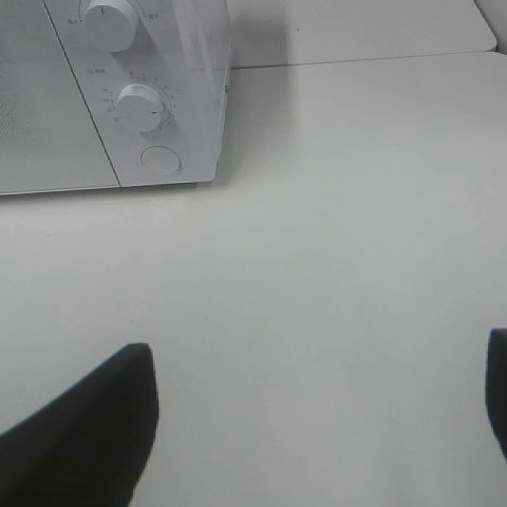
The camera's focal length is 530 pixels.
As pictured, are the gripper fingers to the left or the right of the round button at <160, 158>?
right
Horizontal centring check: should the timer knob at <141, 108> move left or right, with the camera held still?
right
